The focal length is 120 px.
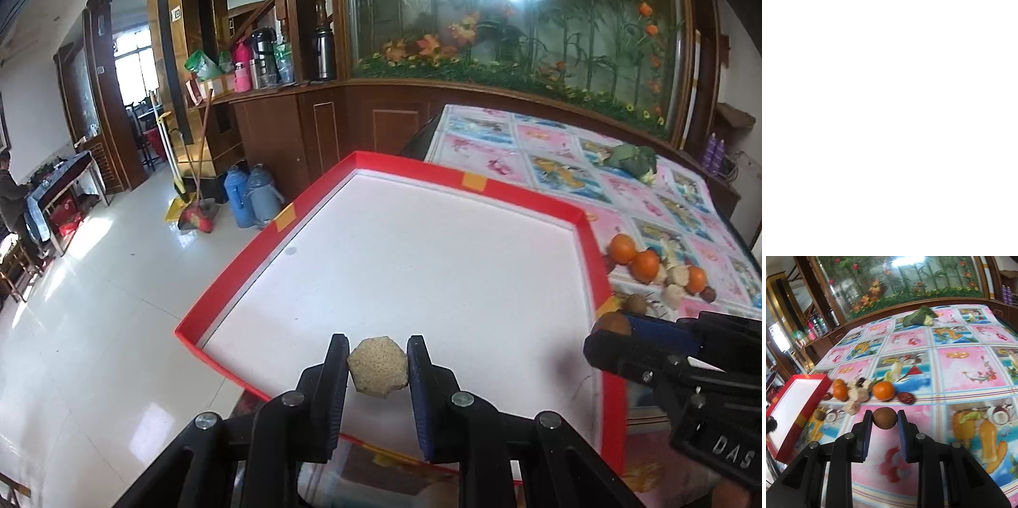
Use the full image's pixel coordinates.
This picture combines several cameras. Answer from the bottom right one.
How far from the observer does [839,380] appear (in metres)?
0.247

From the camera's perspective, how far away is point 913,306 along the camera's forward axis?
103.2cm

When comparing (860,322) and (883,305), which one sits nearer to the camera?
(883,305)

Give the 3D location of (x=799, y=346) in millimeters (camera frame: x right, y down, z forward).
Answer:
(-1576, -628, 1535)

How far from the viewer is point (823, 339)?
1345mm

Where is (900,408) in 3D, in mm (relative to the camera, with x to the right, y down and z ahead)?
(13, 40, 179)

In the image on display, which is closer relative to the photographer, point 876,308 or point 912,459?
point 912,459

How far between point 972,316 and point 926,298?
0.873m

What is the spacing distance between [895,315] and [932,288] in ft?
2.853

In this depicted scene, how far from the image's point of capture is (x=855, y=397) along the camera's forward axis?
19.3cm

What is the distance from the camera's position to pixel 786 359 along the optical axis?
256.9cm

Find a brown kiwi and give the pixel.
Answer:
[885,418]

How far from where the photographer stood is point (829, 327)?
1373 millimetres

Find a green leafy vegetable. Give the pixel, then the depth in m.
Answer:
[919, 316], 0.375 m

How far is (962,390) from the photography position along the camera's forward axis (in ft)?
0.541

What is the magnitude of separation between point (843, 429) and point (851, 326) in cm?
144.4

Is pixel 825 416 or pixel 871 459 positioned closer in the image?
pixel 871 459

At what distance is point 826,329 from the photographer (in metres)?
1.415

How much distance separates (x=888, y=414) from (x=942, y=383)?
117 mm
